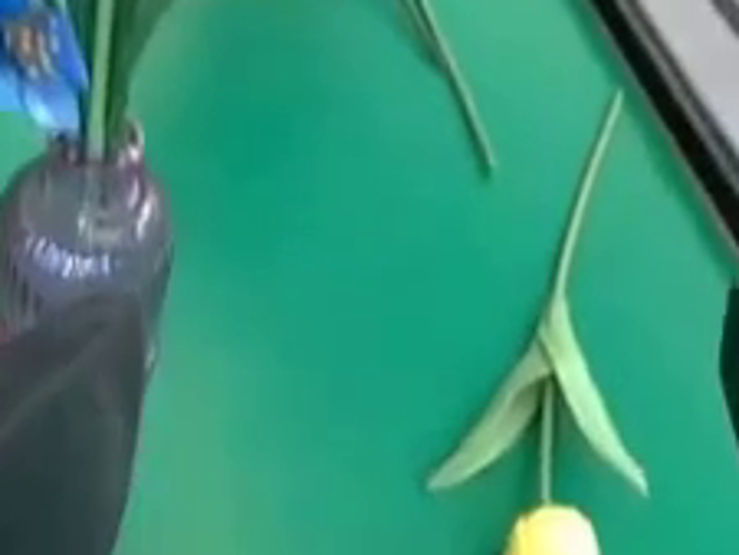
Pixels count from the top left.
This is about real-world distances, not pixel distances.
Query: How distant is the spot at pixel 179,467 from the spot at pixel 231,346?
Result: Somewhere around 6.0 centimetres.
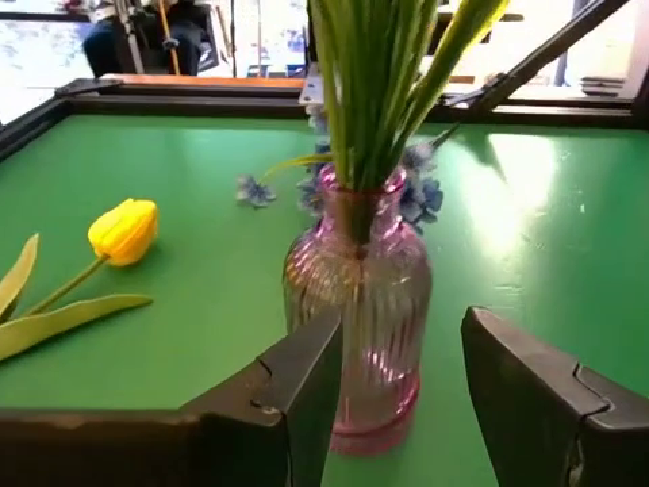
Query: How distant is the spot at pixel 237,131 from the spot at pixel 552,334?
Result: Somewhere around 38.5 centimetres.
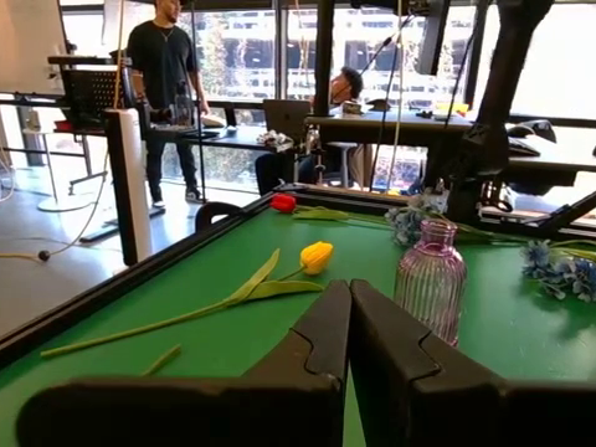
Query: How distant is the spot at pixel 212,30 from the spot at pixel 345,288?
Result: Somewhere around 363.8 centimetres.
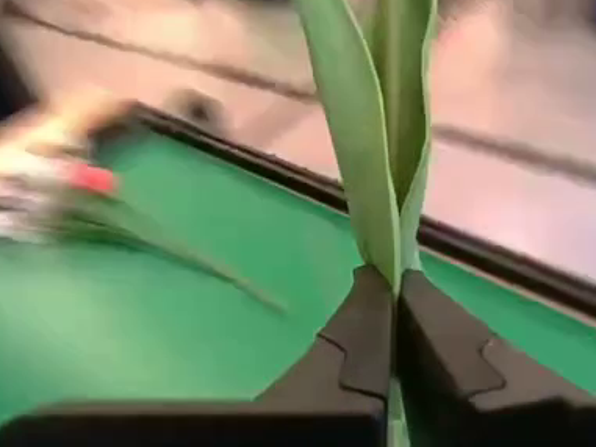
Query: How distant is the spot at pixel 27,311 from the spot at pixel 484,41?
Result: Somewhere around 267.2 centimetres.
